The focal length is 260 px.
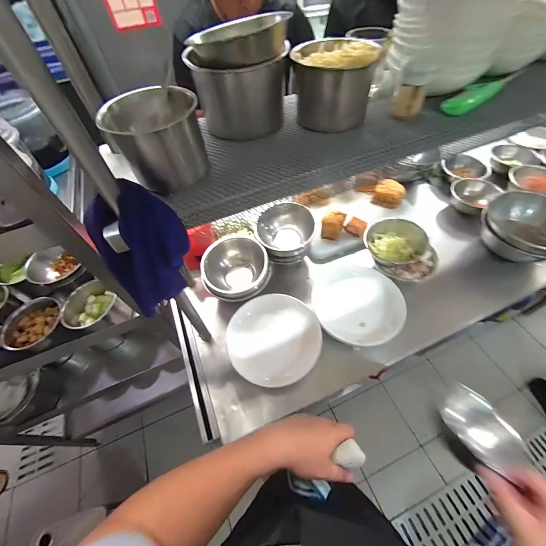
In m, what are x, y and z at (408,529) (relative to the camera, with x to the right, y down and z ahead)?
(0.530, 1.002, 1.009)

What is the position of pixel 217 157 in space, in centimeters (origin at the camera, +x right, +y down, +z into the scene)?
(-8.7, -18.2, 40.7)

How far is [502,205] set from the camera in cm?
73.9

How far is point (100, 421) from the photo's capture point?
46.10 inches

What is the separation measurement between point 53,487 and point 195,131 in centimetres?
172.1

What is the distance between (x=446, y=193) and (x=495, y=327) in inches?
35.09

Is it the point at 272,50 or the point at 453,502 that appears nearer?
the point at 272,50

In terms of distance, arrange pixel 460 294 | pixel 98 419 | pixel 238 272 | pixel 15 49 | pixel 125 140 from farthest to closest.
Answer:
pixel 98 419
pixel 460 294
pixel 238 272
pixel 125 140
pixel 15 49

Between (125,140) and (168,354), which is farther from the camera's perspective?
(168,354)

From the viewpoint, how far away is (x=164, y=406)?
126.8 cm

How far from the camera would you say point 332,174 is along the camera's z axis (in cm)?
39.3

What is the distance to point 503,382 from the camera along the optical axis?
1.27 metres

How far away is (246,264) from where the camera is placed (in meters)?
0.74

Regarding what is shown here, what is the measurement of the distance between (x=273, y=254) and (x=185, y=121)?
0.43 m

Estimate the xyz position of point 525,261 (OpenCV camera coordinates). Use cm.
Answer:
(68.1, -3.2, 69.7)

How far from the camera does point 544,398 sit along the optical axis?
1.19 meters

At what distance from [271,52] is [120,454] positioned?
5.382 ft

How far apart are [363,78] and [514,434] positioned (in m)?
0.62

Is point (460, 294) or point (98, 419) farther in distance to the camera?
point (98, 419)

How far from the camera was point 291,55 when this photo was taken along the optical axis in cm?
39.0

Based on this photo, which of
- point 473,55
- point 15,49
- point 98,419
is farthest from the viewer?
point 98,419

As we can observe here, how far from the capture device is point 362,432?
121.6 centimetres

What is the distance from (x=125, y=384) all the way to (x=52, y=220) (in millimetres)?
1002
